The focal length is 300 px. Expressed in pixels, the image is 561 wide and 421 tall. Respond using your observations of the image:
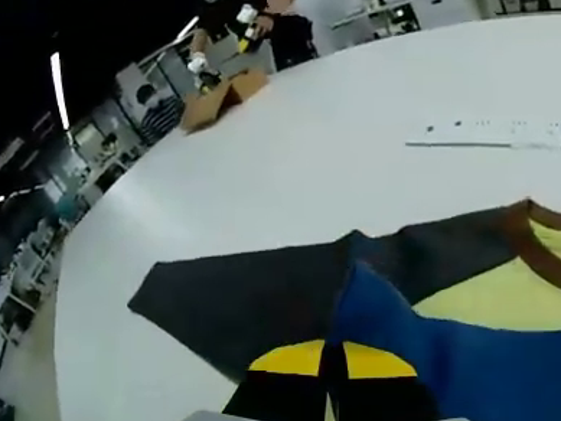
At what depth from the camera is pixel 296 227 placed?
1.025ft

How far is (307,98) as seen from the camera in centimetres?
65.2

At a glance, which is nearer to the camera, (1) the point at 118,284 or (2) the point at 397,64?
(1) the point at 118,284

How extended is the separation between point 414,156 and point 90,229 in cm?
109.7

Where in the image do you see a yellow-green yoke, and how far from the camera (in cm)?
(560, 289), 11.5 cm

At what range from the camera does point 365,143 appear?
36.7 cm

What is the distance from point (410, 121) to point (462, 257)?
22.9 cm

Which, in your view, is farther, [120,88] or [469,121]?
[120,88]

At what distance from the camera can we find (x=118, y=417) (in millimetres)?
232

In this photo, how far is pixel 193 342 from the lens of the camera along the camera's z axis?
0.853 feet

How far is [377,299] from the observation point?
0.120 m

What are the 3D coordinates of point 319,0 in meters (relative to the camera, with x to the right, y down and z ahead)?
(0.286, -1.909, 2.297)

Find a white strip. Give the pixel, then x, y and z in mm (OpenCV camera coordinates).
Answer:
(537, 134), at (242, -72, 210)

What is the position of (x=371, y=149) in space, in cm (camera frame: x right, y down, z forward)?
(10.7, -7.3, 34.7)

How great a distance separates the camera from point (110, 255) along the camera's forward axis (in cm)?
59.4

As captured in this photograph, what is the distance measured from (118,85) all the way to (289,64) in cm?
512.0

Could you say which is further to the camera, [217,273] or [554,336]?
[217,273]

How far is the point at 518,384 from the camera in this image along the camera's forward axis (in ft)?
0.310

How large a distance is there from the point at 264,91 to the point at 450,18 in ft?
5.153

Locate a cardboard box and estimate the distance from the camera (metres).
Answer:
(225, 95), 1.061 metres
